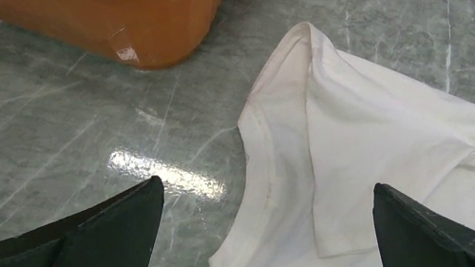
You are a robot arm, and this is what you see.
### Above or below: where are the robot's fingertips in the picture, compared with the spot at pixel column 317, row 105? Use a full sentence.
The robot's fingertips appear below the spot at pixel column 317, row 105 in the picture.

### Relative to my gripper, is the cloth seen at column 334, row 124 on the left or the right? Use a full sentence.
In this image, the cloth seen at column 334, row 124 sits on the gripper's right.

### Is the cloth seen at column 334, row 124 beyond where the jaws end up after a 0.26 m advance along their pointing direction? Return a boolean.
false

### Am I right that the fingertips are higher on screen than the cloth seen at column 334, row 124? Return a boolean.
False.

